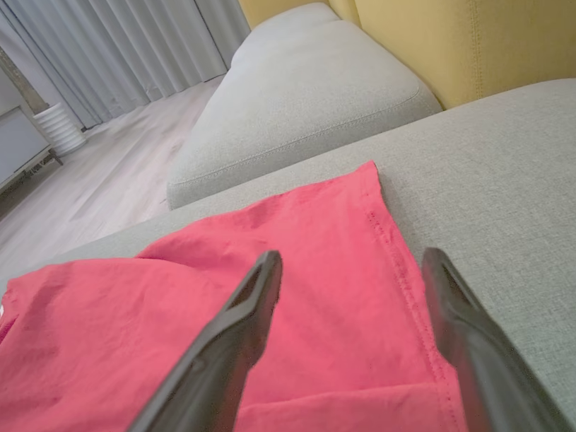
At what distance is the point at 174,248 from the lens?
32.6 cm

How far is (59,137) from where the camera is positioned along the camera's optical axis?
325.4 cm

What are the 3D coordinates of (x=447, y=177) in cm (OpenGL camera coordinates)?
(14.3, 3.6, -29.8)

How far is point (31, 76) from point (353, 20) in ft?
11.06

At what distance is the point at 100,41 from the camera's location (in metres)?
3.64

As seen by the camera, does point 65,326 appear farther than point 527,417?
Yes

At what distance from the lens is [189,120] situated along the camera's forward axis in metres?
2.62

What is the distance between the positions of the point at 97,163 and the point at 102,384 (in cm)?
264.4

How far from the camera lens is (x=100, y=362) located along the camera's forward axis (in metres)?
0.28

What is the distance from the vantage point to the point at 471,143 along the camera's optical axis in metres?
0.33

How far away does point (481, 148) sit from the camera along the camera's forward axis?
1.033 feet

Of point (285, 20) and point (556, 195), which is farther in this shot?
point (285, 20)

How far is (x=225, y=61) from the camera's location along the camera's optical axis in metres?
3.70

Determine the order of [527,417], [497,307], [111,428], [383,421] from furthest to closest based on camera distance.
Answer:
[111,428], [497,307], [383,421], [527,417]

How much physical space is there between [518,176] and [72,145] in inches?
146.22

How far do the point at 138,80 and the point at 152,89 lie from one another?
13.7 centimetres

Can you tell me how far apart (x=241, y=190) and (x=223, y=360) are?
1.298 ft

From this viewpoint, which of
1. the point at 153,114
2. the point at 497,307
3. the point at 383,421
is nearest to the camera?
the point at 383,421

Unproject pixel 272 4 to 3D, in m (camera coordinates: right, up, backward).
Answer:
(-0.105, 1.518, -2.598)

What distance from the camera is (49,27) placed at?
358.0cm

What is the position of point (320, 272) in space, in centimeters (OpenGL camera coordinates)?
(2.4, -4.2, -25.8)

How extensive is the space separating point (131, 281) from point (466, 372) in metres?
0.30

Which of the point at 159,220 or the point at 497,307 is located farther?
the point at 159,220
